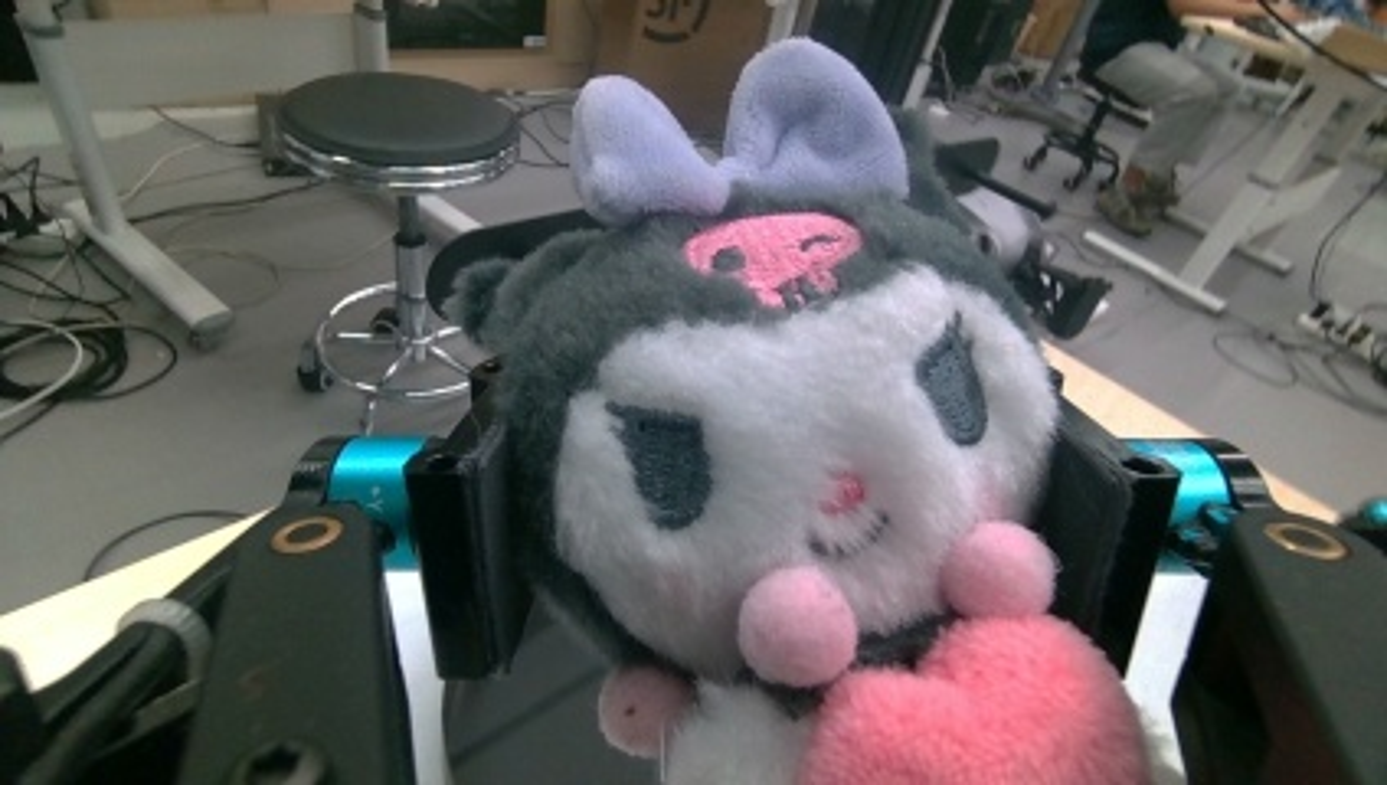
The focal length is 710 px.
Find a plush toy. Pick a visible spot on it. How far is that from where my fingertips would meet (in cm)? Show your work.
Where the fingertips would meet: pixel (754, 439), depth ≈ 11.4 cm
Plush toy: pixel (783, 407), depth ≈ 7.5 cm
Forward = object depth - fingertip depth = 7.5 - 11.4 = -3.9 cm
Right of the fingertips ≈ 0.0 cm
Down from the fingertips ≈ -0.6 cm
Total distance = √(forward² + right² + down²) = √((-3.9)² + 0.0² + (-0.6)²) = 3.9 cm
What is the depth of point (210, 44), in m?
1.354
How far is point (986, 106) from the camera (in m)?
3.819
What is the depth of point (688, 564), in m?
0.076
